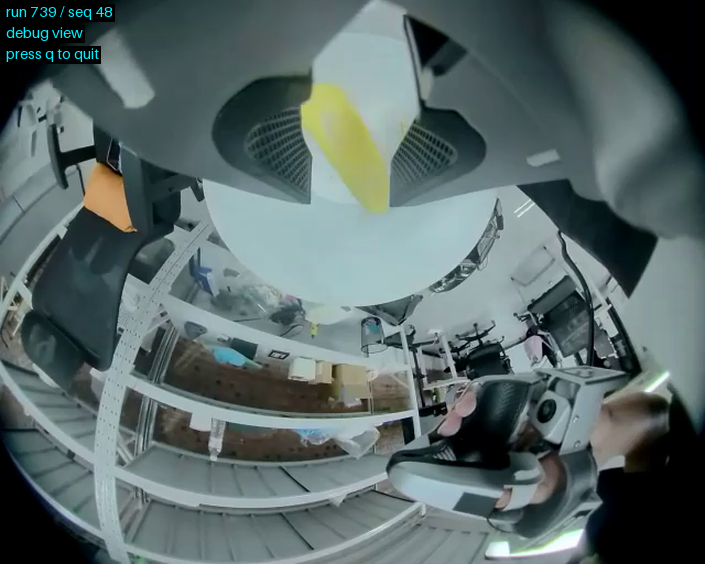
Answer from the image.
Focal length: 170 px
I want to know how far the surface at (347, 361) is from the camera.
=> about 109.3 cm
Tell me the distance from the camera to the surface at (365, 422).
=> about 89.0 cm
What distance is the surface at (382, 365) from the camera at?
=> about 126.2 cm
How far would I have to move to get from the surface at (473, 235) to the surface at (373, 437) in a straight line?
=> about 132.3 cm
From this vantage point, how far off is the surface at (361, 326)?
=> about 145.9 cm
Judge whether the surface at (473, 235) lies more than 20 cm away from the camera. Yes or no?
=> yes
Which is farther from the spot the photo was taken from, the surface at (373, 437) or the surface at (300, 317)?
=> the surface at (300, 317)
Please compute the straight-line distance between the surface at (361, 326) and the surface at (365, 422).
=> about 76.7 cm
